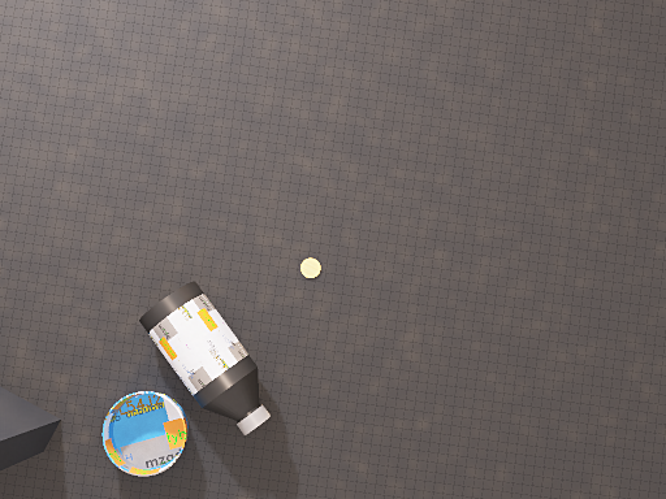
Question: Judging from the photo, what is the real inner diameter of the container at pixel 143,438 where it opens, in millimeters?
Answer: 75

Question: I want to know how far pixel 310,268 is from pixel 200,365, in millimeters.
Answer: 146

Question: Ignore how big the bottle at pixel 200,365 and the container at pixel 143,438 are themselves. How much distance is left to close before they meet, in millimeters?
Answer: 18

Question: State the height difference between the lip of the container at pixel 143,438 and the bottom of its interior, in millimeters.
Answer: 26

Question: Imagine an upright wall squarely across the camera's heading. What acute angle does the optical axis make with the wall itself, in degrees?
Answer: 5

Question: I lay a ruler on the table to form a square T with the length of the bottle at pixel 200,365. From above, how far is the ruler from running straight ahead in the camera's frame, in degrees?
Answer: 54

